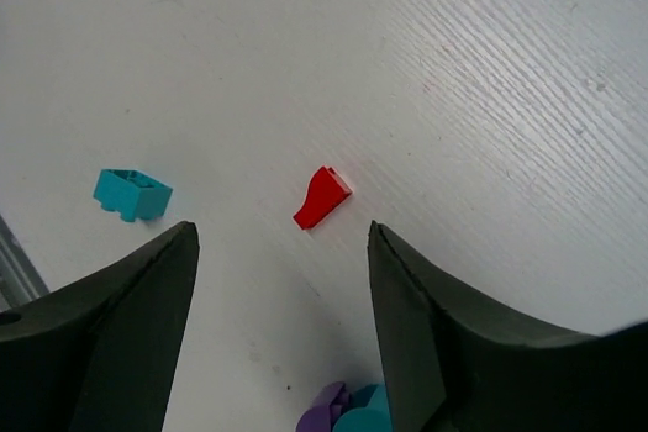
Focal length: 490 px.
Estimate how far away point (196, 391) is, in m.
0.30
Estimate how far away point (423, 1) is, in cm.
25.6
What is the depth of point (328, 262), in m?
0.27
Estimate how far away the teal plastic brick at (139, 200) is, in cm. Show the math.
True span ~ 4.3 cm
Edges: (98, 179), (163, 212)
Span in pixels = sqrt((163 - 98)**2 + (212 - 179)**2) = 73 px
Distance from the camera = focal length * true span / span in pixels = 490 * 4.3 / 73 = 28.9 cm
